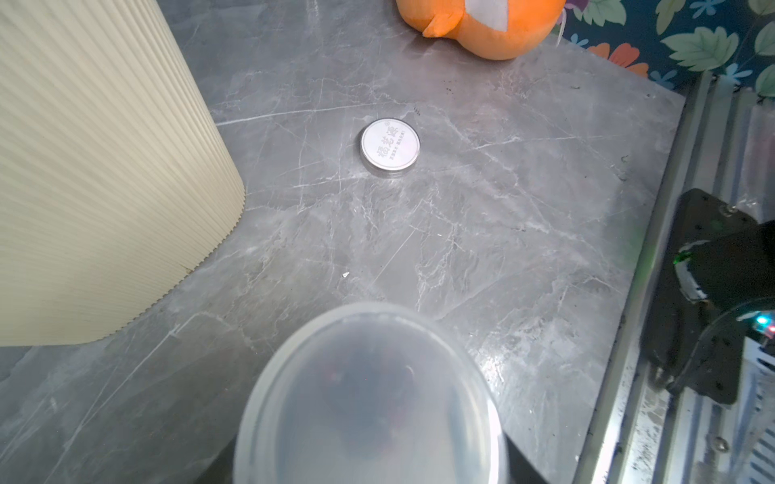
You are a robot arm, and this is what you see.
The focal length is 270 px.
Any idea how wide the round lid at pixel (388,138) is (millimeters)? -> 64 millimeters
